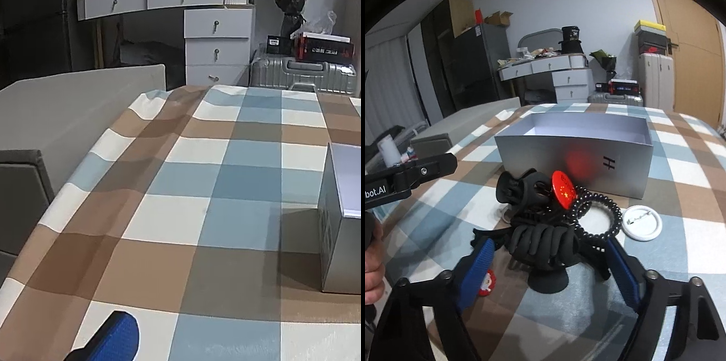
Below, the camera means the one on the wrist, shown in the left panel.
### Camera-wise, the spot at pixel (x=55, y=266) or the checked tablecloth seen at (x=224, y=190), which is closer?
The spot at pixel (x=55, y=266).

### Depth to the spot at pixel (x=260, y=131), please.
41.2 centimetres.

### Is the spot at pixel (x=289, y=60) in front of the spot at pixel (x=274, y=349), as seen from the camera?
No.

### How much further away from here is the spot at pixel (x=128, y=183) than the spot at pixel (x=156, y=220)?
5.6 centimetres.

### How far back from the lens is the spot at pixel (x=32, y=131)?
38.0 centimetres.

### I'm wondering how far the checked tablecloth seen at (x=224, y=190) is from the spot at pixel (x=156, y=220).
7.2 centimetres.

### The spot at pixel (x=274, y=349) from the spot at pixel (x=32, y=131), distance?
36.3 centimetres.

